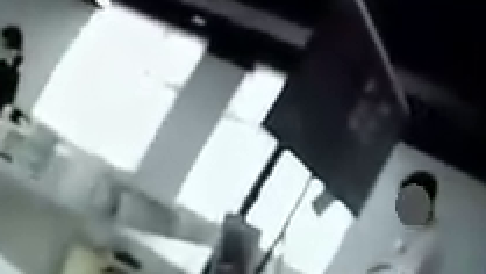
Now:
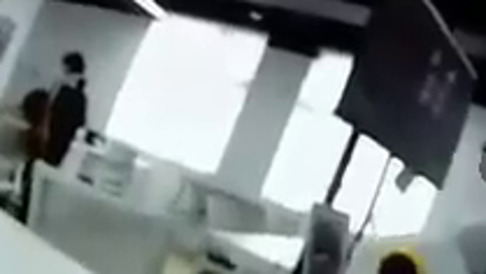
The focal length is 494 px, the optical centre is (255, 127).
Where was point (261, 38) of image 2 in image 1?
[200, 43]
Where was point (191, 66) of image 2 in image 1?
[127, 59]
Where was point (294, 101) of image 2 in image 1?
[222, 110]
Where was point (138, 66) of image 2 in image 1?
[75, 52]
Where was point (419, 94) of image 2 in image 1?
[349, 120]
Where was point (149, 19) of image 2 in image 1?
[94, 7]
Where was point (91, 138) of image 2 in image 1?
[17, 116]
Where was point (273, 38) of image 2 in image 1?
[212, 45]
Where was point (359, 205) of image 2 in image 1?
[273, 222]
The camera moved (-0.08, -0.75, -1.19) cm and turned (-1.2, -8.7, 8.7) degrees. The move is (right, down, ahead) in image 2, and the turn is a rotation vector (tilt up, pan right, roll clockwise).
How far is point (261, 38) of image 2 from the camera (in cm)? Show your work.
In image 1: (200, 43)
Lens distortion: small
Without the rotation = (200, 43) rotated by (1.2, 8.7, -8.7) degrees = (262, 37)
Parallax in x = 262 - 261 = 1 px, too small to triangulate
Depth by eye ≈ 571.3 cm
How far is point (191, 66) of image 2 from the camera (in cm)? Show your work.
In image 1: (127, 59)
Lens distortion: small
Without the rotation = (127, 59) rotated by (1.2, 8.7, -8.7) degrees = (195, 65)
Parallax in x = 195 - 191 = 4 px, too small to triangulate
Depth by eye ≈ 585.8 cm
